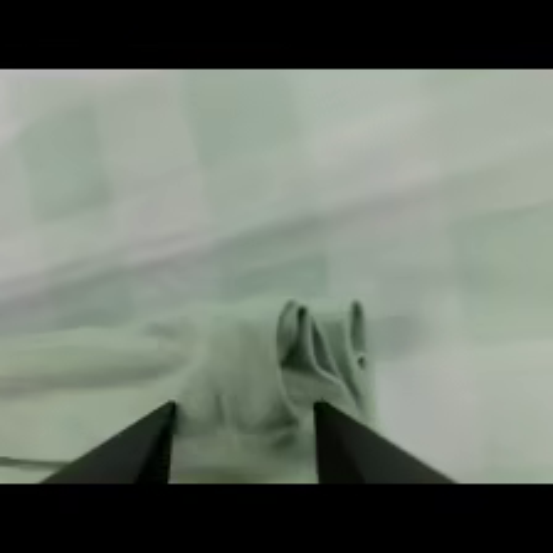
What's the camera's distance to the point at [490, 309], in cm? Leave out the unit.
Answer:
17.0
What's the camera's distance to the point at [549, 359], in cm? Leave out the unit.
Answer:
16.5
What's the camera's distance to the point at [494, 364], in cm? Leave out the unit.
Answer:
17.1
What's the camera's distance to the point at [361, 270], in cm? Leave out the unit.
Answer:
18.7
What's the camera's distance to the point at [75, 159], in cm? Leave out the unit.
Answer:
23.1
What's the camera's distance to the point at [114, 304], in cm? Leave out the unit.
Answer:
23.1
